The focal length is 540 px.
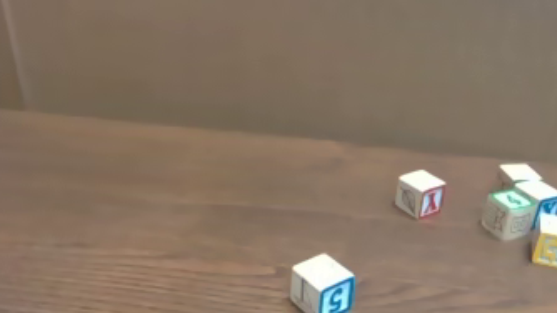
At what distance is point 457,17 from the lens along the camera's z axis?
21.68 inches

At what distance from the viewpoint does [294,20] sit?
0.594 meters

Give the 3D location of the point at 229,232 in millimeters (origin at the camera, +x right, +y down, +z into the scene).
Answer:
(-40, 63, 447)

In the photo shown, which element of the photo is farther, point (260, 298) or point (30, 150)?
point (30, 150)

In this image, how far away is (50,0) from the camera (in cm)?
66.4

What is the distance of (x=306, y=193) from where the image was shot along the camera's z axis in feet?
1.671

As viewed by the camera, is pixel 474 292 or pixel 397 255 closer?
pixel 474 292

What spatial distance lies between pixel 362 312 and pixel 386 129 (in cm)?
29.8

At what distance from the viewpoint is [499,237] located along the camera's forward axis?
442 mm

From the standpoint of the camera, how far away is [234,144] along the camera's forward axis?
0.613m

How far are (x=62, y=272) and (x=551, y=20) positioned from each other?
19.53 inches

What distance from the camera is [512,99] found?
569 mm

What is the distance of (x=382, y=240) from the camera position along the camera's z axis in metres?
0.439

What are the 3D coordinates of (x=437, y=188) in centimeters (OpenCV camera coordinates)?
(13.8, 2.8, 46.2)

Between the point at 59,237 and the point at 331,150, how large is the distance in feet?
0.956

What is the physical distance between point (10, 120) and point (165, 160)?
8.87 inches

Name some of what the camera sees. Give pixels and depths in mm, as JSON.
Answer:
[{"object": "brown cardboard wall", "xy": [326, 30], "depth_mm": 589}, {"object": "blue-faced cube", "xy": [324, 287], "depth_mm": 335}]

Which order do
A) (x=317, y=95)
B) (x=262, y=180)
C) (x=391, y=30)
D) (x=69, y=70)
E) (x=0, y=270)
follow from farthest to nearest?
(x=69, y=70), (x=317, y=95), (x=391, y=30), (x=262, y=180), (x=0, y=270)
